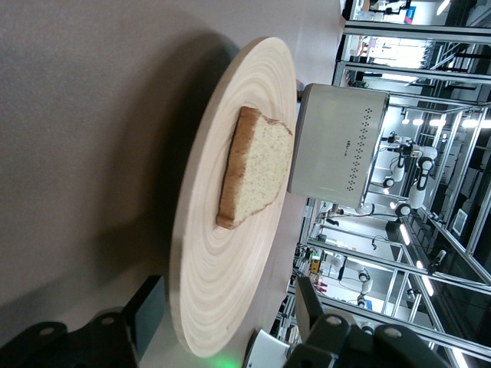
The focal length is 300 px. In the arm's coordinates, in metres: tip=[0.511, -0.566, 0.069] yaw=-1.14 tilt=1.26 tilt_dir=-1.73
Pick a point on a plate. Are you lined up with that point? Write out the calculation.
Plate: pixel (217, 262)
Where the gripper would land if it went straight down: (183, 284)
Error right in the picture: about 0.090 m
Error up in the picture: about -0.098 m (as if seen from straight overhead; perspective puts the point's pixel above the landing spot)
Picture right, in the arm's axes = (cos(yaw), sin(yaw)) = (cos(-1.14), sin(-1.14)) = (0.418, -0.909)
Picture up, in the arm's axes = (-sin(yaw), cos(yaw)) = (0.909, 0.418)
Move = error right * picture right + error up * picture up = 0.090 * (0.418, -0.909) + (-0.098) * (0.909, 0.418) = (-0.051, -0.123) m
Goal = tip + move = (0.511, -0.566) + (-0.051, -0.123) = (0.460, -0.689) m
Distance to move = sqrt((-0.051)^2 + (-0.123)^2) = 0.133 m
Lined up (within 0.02 m)? 0.133 >= 0.02, so no
